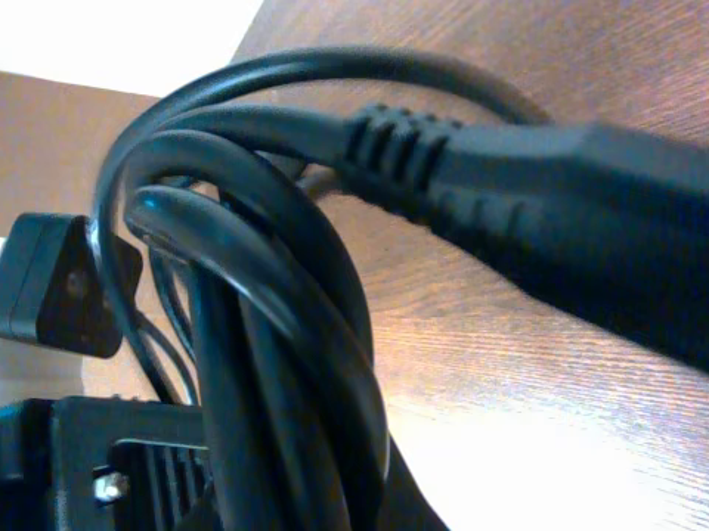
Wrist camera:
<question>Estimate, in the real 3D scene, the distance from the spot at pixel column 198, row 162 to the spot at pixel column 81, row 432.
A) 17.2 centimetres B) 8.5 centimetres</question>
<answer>B)</answer>
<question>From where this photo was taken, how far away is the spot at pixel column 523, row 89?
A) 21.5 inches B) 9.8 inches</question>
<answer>B)</answer>
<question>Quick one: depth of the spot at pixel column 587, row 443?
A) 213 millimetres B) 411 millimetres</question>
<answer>A)</answer>
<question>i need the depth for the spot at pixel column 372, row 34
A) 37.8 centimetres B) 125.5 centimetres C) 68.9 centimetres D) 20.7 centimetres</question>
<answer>A)</answer>
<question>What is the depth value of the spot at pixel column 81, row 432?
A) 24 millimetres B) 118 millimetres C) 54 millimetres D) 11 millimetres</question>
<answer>B)</answer>
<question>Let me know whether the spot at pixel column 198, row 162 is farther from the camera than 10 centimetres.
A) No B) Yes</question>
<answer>A)</answer>
